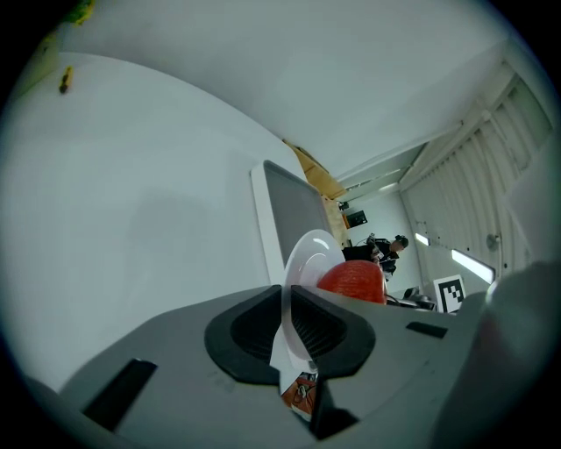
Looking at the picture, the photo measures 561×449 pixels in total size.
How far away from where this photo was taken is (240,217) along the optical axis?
0.189m

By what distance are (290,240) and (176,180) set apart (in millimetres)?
194

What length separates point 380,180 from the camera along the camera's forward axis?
107.67 inches

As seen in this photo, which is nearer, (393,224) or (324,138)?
(324,138)

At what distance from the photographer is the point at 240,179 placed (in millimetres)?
213

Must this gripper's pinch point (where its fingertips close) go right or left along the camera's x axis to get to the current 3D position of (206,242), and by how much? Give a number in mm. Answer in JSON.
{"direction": "left", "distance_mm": 95}

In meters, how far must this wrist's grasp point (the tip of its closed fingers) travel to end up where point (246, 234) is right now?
0.104

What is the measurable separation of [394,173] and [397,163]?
0.732m

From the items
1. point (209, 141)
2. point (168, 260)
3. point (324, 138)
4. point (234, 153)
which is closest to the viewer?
point (168, 260)

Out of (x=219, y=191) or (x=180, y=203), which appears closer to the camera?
(x=180, y=203)

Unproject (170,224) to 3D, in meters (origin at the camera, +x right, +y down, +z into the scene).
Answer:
(-0.116, 0.002, 0.113)

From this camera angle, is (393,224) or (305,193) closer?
(305,193)

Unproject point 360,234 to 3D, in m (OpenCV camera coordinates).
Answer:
(2.761, 0.412, 4.267)

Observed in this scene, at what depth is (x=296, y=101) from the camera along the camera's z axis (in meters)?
0.413

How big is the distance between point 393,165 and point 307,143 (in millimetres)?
2368

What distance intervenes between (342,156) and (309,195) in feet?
2.778

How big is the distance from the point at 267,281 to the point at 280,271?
0.092 feet

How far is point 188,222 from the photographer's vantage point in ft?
0.423

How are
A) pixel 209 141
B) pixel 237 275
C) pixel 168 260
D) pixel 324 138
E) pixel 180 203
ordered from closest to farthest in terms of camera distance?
1. pixel 168 260
2. pixel 180 203
3. pixel 237 275
4. pixel 209 141
5. pixel 324 138

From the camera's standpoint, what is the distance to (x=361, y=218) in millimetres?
4291

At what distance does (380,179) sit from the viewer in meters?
2.660

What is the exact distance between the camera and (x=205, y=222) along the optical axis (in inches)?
5.72

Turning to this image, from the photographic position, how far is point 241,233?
18.0 cm

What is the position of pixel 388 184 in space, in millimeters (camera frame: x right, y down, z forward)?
(3252, -1178, 3327)

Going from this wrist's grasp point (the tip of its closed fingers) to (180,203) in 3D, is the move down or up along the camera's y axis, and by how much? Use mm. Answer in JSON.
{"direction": "up", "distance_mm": 75}

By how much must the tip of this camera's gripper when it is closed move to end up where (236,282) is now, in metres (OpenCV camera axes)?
(-0.065, 0.020, 0.039)

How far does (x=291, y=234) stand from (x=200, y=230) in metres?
0.152
